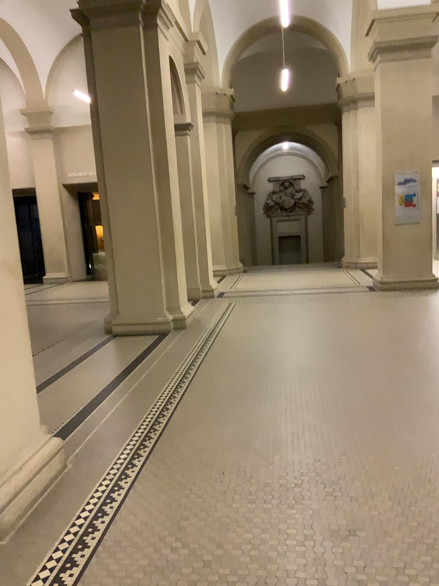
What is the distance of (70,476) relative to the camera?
287 centimetres

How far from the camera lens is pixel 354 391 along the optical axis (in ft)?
12.8

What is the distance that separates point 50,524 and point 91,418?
1267 millimetres

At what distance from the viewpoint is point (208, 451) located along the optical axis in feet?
10.0

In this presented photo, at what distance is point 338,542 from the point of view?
7.06ft

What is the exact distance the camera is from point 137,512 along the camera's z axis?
2457mm

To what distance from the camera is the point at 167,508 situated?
248 centimetres

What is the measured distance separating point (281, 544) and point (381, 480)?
0.75m

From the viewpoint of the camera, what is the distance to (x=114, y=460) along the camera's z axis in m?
3.02

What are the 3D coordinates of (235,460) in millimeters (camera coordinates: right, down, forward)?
(102, 1041, 2926)

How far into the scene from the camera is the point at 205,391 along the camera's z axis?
4.12 m

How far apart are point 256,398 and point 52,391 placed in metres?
1.82

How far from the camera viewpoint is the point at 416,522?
2.25m

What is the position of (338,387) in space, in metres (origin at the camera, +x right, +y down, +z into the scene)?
(0.99, 0.83, 4.02)

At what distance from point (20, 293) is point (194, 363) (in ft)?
7.86

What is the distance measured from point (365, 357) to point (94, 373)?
8.71 ft

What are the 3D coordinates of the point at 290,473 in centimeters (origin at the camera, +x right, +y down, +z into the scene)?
(40, 105, 273)
